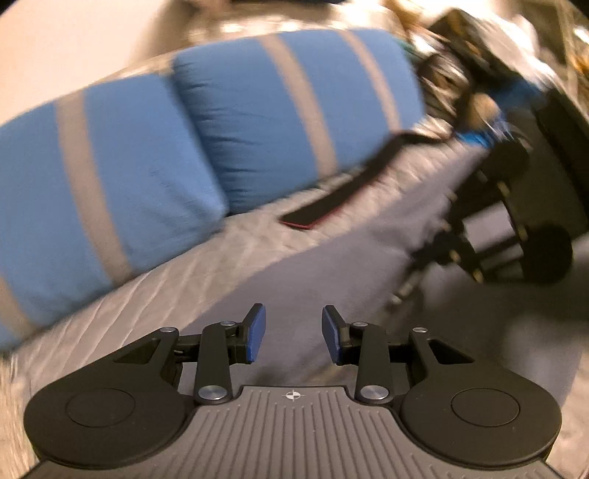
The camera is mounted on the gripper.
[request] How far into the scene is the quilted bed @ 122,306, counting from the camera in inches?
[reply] 13.3
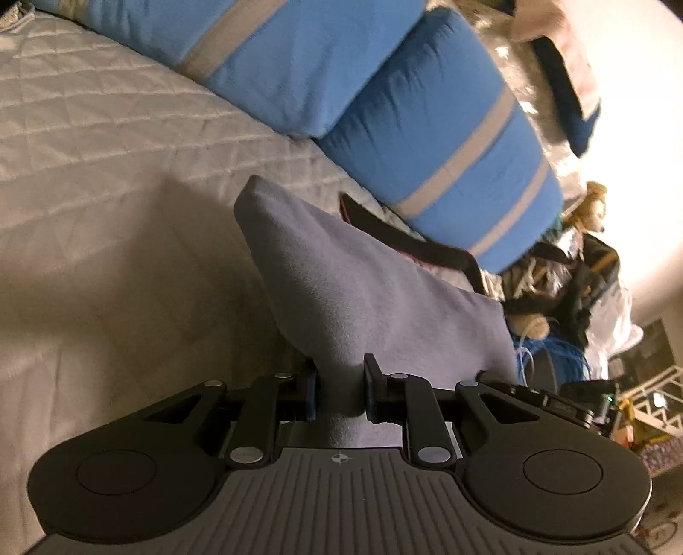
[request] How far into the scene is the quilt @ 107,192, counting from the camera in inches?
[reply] 7.1
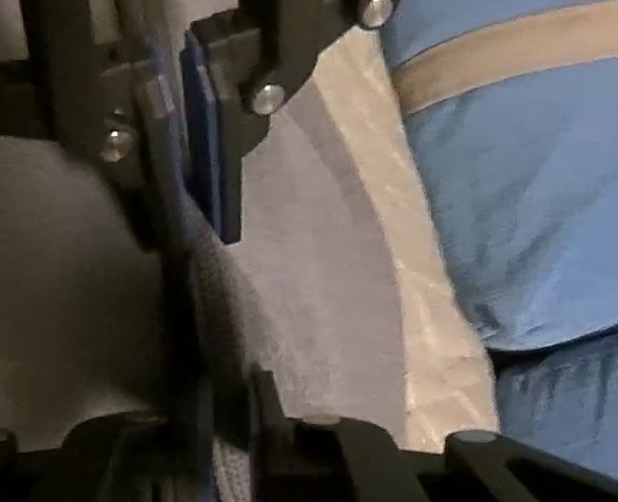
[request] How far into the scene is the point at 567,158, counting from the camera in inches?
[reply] 17.4
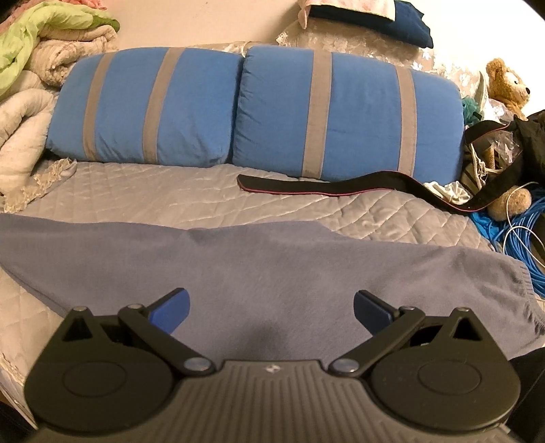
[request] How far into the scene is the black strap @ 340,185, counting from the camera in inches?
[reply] 20.0
